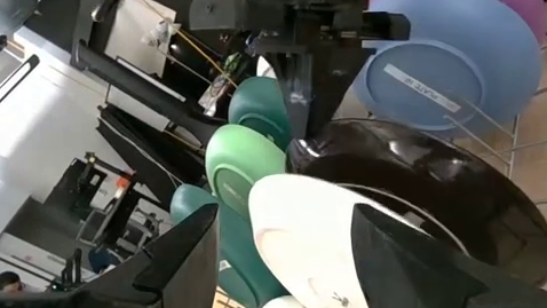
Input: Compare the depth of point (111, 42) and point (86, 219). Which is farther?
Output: Point (111, 42).
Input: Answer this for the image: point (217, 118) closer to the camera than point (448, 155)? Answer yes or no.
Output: No.
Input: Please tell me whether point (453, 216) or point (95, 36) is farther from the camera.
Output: Point (95, 36).
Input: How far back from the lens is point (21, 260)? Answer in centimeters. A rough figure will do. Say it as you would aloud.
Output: Three hundred thirty-eight centimetres.
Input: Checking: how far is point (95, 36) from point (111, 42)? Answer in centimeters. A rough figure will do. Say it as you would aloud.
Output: Sixteen centimetres.
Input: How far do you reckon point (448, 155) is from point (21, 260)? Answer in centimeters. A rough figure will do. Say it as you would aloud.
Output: Four hundred eighteen centimetres.
